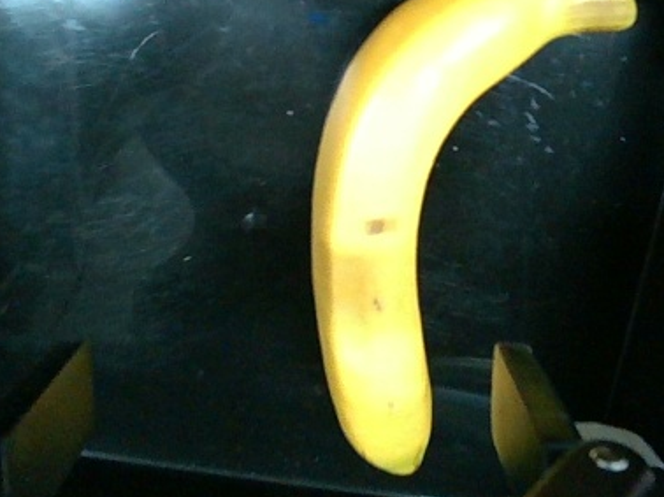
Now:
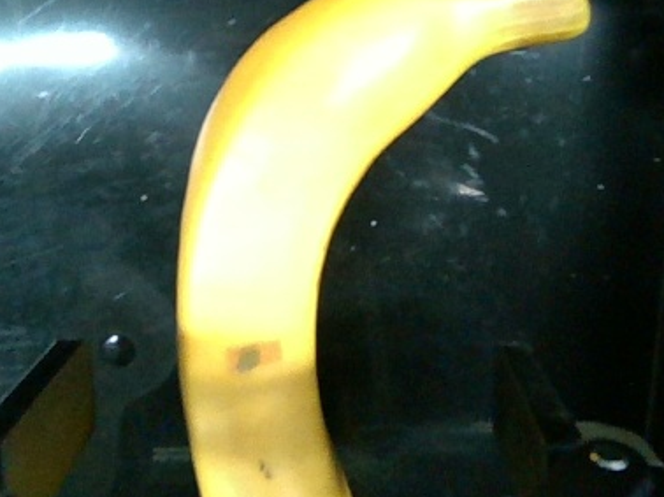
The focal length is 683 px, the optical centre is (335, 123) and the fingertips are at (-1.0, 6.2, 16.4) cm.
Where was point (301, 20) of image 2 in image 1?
out of view
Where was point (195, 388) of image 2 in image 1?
[337, 242]
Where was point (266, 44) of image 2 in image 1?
[408, 12]
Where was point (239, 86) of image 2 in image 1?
[390, 41]
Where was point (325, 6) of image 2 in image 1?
out of view
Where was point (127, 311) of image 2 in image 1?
[268, 194]
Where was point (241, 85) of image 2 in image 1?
[392, 40]
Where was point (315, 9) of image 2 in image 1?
out of view
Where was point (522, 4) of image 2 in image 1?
[590, 3]
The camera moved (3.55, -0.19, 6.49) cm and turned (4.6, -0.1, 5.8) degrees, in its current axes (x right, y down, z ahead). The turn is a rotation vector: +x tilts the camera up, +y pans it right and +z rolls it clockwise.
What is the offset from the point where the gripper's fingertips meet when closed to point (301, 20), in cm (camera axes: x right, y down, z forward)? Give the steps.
Same point in image 1: out of view, so can't triangulate
Estimated depth ≈ 14.8 cm
Right of the camera = (x − centre x) × depth / focal length = (301 − 335) × 14.8 / 683 = -0.7 cm
Down from the camera = (y − centre y) × depth / focal length = (20 − 123) × 14.8 / 683 = -2.2 cm
Offset = (right, down, depth) − fingertips = (-0.7, -2.2, 14.8) − (-1.0, 6.2, 16.4) = (0.3, -8.4, -1.6) cm
Between the fingers? no
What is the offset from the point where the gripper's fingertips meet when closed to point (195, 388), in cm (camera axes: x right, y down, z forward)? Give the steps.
Same point in image 1: (337, 242)
Lens distortion: small
With the camera's turn undone = (337, 242) rotated by (-4.6, 0.1, -5.8) degrees = (353, 298)
Disparity in x = 353 − 195 = 158 px
Pixels from centre = 353 − 335 = 18 px
Depth = (focal length × move right − pixels from centre × move ahead) / disparity = (683 × 3.55 − 18 × 6.49) / 158 = (2424.65 − 116.82) / 158 = 2307.83 / 158 = 14.6 cm
Right of the camera = (x − centre x) × depth / focal length = (195 − 335) × 14.6 / 683 = -3.0 cm
Down from the camera = (y − centre y) × depth / focal length = (388 − 123) × 14.6 / 683 = 5.7 cm
Offset = (right, down, depth) − fingertips = (-3.0, 5.7, 14.6) − (-1.0, 6.2, 16.4) = (-2.0, -0.5, -1.8) cm
Between the fingers? yes
